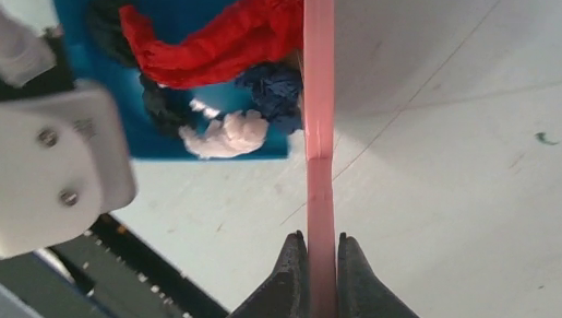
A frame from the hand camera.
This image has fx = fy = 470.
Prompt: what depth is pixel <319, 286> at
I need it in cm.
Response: About 9.9 centimetres from the camera.

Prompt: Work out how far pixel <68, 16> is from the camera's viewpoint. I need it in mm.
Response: Roughly 265 millimetres from the viewpoint.

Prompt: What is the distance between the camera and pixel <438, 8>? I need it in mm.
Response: It's 236 millimetres away.

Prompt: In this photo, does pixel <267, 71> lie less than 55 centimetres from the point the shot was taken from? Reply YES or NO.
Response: YES.

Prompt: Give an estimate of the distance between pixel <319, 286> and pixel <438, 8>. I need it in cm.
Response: Looks like 18.6 centimetres.

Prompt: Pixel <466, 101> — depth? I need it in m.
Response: I'd say 0.247 metres.

